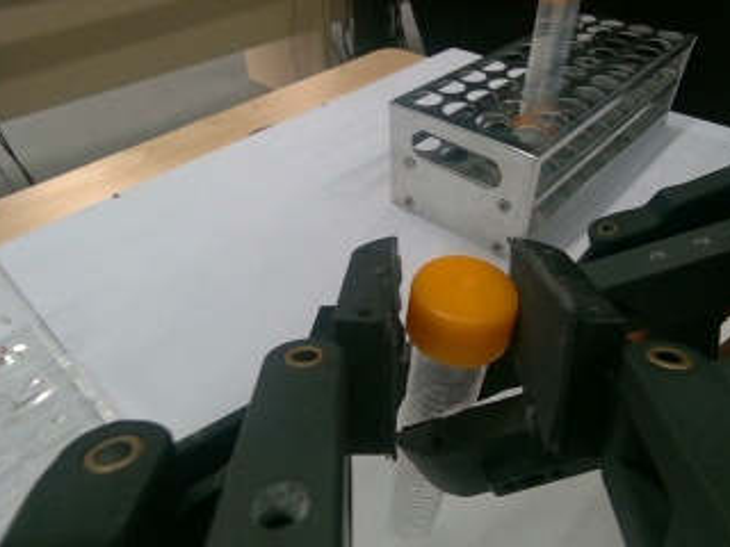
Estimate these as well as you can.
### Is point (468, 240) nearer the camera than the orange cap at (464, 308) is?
no

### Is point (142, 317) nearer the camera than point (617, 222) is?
no

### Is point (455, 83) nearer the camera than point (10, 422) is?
no

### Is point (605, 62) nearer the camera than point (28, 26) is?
yes

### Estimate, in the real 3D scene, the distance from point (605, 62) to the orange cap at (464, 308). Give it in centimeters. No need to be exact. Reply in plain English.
Just about 32 cm.

